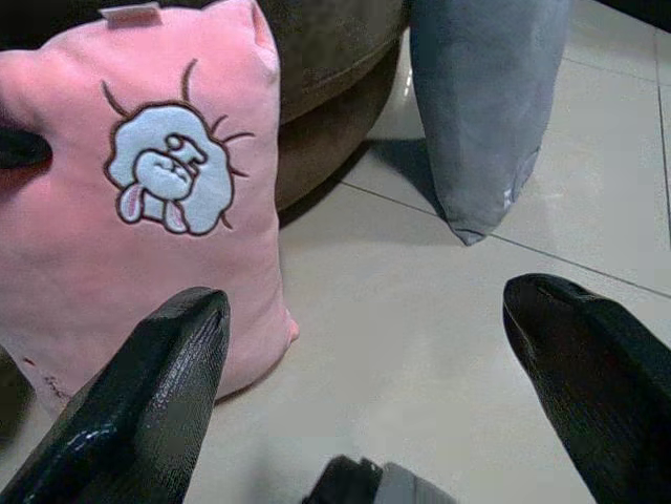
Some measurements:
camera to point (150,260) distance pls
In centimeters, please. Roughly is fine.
26
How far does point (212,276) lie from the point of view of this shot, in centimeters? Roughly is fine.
30
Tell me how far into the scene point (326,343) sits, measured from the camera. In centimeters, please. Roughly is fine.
49
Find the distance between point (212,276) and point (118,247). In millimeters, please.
67
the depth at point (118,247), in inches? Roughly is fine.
10
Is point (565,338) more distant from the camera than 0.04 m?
yes
